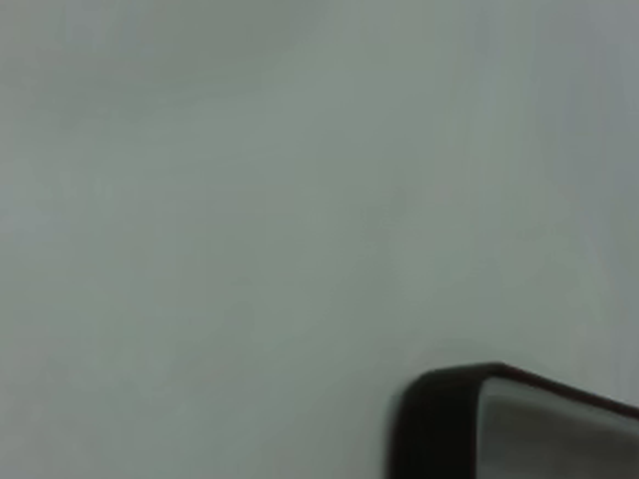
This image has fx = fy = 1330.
Camera distance of the spot at (273, 7)?
A) 0.046 m
B) 0.410 m
C) 0.096 m
D) 0.198 m
Answer: D)
Which is closer to where the photo was taken from, the spot at (637, 242) or the spot at (148, 295)?
A) the spot at (637, 242)
B) the spot at (148, 295)
Answer: B)
Between the spot at (383, 86) and the spot at (271, 379), which is nearer the lens?
A) the spot at (271, 379)
B) the spot at (383, 86)
Answer: A)
I want to know how far the spot at (563, 359) is from the camera.
A) 0.249 m
B) 0.468 m
Answer: A)
is the camera less than 0.26 m away from the spot at (266, 205)
A) No
B) Yes
Answer: B)
Can you estimate how far the spot at (148, 295) is from the spot at (637, 242)?
A) 0.369 m
B) 0.226 m
C) 0.085 m
D) 0.138 m
Answer: D)
